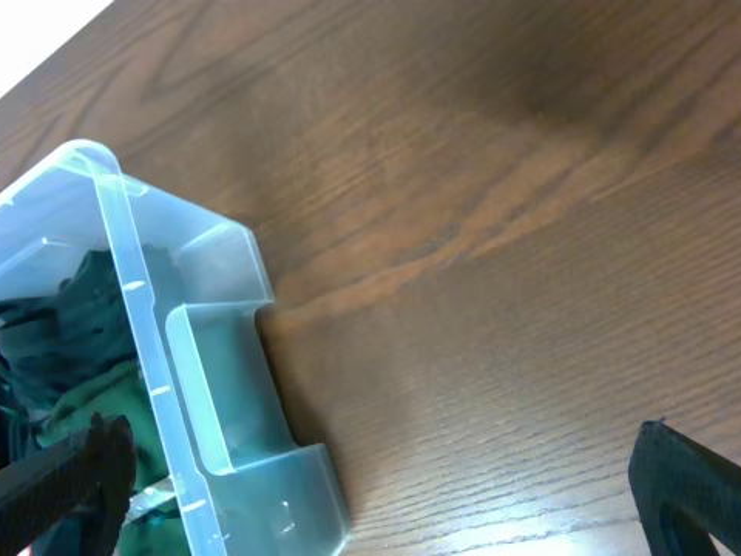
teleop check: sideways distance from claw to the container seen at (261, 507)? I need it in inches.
Left: 2.3 inches
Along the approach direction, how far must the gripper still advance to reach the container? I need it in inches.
Approx. 3.9 inches
